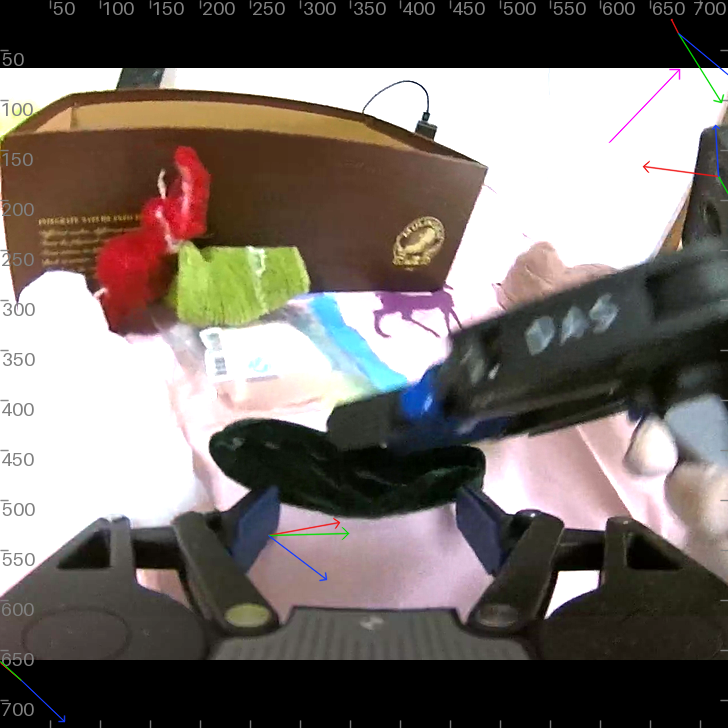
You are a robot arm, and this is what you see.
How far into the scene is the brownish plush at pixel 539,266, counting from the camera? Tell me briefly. Roughly 0.319 metres.
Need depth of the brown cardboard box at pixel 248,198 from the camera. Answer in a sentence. The camera is 0.204 metres from the brown cardboard box at pixel 248,198.
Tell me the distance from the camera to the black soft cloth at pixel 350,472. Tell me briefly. About 0.156 metres.
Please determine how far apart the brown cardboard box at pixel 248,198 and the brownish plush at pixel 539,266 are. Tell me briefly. 0.232 metres or so.
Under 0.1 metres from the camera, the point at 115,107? no
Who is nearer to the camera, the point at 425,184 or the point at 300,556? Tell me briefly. That's the point at 300,556.
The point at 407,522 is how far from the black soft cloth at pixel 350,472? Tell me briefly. Around 0.032 metres.
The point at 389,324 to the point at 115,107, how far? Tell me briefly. 0.308 metres
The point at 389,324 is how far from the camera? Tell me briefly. Around 0.272 metres.
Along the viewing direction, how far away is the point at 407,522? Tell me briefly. Its depth is about 0.161 metres.
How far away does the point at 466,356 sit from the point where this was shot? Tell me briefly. 0.097 metres or so.
